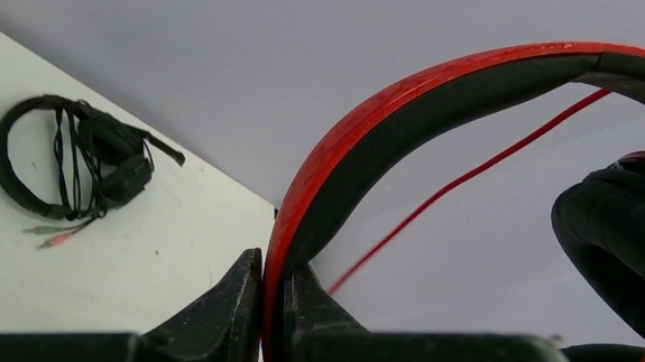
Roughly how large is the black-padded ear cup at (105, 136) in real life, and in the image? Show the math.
True size ≈ 7.5 cm
Edges: (85, 120), (130, 157)
Size in the image = sqrt((130 - 85)^2 + (157 - 120)^2) = 58 px
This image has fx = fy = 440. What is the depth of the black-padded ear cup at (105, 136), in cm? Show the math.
Depth = focal length * true size / size in the image = 440 * 7.5 / 58 = 56.9 cm
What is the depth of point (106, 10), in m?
0.573
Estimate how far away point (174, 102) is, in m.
0.714
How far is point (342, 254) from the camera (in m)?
1.037
